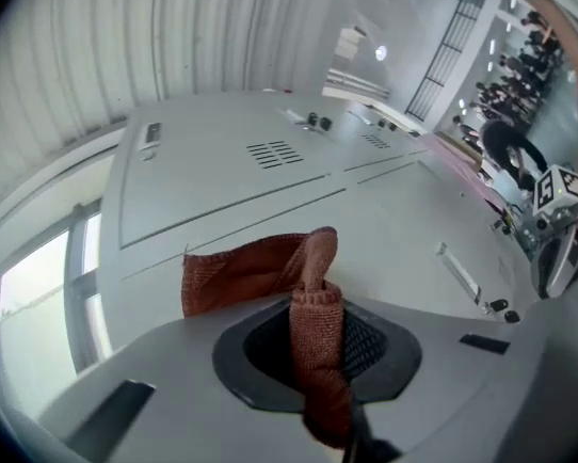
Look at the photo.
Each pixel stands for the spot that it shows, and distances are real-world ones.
Q: Between the spot at pixel (365,261) and the spot at pixel (269,99), how far is it? Roughly is fine.
A: They're about 48 cm apart.
Q: Is it more than 9 cm from the camera to the spot at pixel (342,168)? Yes or no?
A: yes
Q: The spot at pixel (269,99) — depth? Roughly is fine.
A: Roughly 37 cm from the viewpoint.
Q: Camera-to-spot at pixel (173,117) range? Roughly is fine.
A: The depth is 25 cm.
Q: i need the depth for the spot at pixel (326,284)
Roughly is fine.
A: 10 cm.
